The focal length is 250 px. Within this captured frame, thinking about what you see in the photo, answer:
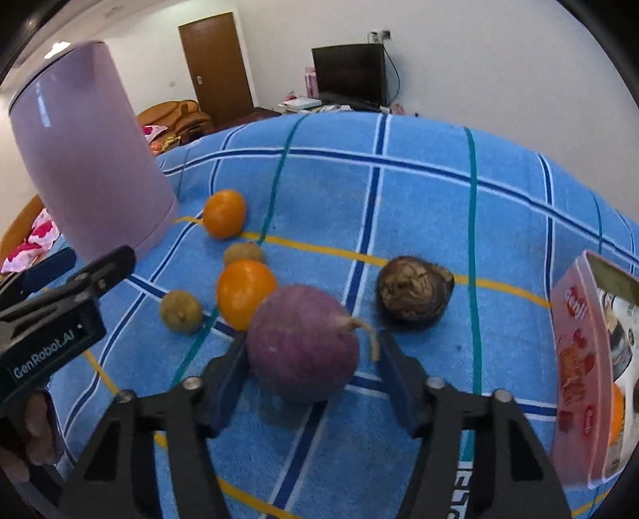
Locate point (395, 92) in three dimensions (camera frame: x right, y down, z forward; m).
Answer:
(0.529, -1.156, 1.178)

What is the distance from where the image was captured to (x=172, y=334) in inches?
5.34

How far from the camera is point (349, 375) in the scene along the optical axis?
9.1cm

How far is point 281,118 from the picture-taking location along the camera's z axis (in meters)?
0.212

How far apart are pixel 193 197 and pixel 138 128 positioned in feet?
0.336

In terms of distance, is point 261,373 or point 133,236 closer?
point 261,373

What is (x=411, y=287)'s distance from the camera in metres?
0.115

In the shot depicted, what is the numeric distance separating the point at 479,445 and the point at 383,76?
1661 mm

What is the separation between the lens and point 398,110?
115.8cm

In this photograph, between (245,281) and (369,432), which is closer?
(369,432)

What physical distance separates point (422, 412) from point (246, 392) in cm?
8.7

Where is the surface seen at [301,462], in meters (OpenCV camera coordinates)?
(-0.005, 0.086, 0.087)

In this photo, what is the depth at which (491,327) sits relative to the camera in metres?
0.114

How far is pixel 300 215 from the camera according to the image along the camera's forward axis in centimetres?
18.3

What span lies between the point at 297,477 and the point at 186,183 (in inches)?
11.52

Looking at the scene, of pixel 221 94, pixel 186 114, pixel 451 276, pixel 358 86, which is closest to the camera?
pixel 451 276

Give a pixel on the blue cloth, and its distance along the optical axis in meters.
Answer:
(419,191), 0.161 meters

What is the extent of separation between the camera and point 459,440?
0.045m
